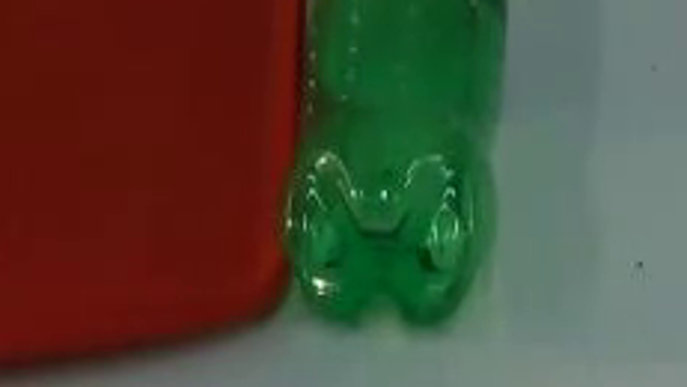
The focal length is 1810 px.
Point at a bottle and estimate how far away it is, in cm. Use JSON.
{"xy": [388, 197], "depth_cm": 48.1}
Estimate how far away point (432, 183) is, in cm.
48.4
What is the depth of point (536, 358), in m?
0.51
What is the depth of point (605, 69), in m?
0.58
